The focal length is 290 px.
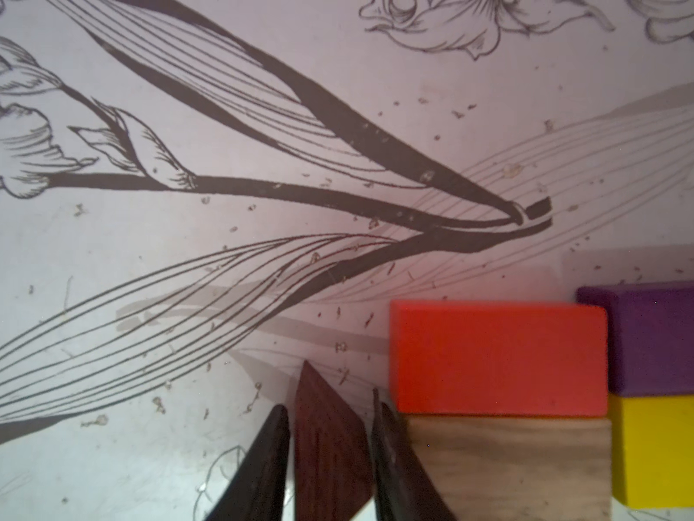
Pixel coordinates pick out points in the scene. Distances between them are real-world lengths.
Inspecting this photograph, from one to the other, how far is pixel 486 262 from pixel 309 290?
0.201 ft

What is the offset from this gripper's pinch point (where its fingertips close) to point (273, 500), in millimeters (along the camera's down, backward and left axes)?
(7, 22, 13)

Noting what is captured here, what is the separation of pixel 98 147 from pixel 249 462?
0.106 m

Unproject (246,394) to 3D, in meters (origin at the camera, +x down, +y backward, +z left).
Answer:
(0.043, -0.100, 0.035)

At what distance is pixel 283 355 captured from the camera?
100mm

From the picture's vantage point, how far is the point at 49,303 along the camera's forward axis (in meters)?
0.096

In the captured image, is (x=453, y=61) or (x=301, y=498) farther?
(x=453, y=61)

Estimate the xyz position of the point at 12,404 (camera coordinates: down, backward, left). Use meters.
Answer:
(0.047, -0.095, 0.117)

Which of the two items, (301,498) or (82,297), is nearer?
(301,498)

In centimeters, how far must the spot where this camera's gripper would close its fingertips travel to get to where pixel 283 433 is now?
1.7

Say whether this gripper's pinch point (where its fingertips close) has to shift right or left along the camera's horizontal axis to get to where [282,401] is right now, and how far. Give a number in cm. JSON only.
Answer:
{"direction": "left", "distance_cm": 1.7}

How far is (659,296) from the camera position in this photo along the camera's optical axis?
91mm

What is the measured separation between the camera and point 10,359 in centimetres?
9.5

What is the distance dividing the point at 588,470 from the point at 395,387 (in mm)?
59

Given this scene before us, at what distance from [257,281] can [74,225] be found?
0.217ft

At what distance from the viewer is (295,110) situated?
9.9 cm

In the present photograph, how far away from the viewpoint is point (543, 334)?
3.50 inches

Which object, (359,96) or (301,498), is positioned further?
(359,96)

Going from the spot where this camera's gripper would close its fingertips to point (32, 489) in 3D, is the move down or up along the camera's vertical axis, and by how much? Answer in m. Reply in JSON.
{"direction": "down", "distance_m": 0.025}

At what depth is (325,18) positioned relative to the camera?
3.90 inches

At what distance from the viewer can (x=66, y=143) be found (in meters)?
0.095

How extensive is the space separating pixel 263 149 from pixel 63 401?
0.107 m

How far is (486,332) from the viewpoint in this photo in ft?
0.290

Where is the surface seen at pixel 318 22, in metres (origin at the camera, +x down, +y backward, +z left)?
(-0.076, -0.099, 0.010)

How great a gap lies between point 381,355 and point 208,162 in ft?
0.281
